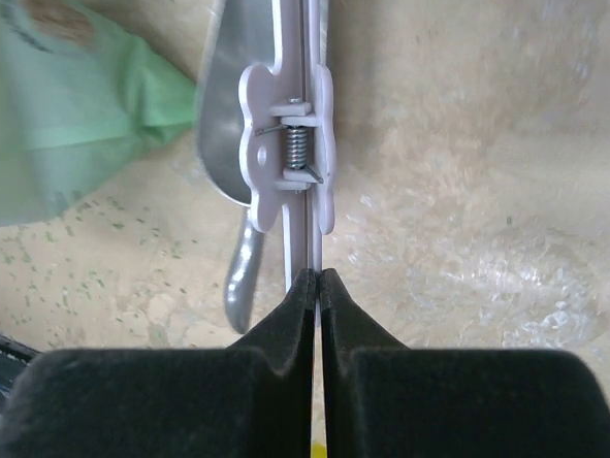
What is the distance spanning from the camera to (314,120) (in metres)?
0.111

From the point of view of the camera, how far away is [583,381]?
0.105ft

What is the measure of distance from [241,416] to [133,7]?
0.326 metres

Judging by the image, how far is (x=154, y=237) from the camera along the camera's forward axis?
0.346 m

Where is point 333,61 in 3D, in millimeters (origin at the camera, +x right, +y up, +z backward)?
(17, 98, -237)

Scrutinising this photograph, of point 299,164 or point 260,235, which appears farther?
point 260,235

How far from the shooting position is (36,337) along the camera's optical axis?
0.483 m

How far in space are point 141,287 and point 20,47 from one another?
214 millimetres

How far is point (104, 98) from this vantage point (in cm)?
24.8

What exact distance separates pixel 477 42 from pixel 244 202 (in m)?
0.153

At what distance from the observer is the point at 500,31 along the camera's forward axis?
0.645ft

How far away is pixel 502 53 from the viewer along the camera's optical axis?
0.199 meters

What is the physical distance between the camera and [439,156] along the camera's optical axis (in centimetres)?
22.7

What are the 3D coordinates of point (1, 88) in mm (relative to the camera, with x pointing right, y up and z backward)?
(-157, 73, -214)

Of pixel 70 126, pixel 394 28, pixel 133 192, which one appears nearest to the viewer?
pixel 394 28

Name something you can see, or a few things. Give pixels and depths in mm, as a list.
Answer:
- metal scoop [224, 134]: 258 mm
- white spring clip [291, 145]: 115 mm

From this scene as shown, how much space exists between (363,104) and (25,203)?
0.209 m

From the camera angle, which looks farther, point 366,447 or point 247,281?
point 247,281
